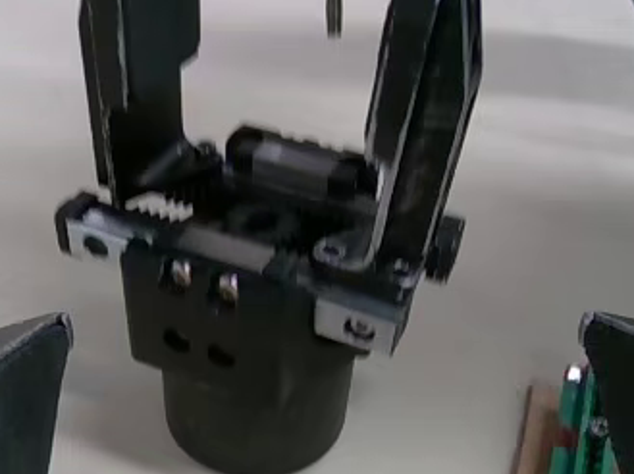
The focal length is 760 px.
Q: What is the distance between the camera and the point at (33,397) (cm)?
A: 8.4 cm.
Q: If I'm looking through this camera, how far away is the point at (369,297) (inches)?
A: 5.7 in.
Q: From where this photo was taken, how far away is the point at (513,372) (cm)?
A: 21.9 cm.
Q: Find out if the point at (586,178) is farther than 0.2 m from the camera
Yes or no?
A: Yes.
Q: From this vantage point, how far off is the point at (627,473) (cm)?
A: 9.1 cm.
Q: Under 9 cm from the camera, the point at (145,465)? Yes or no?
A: No.
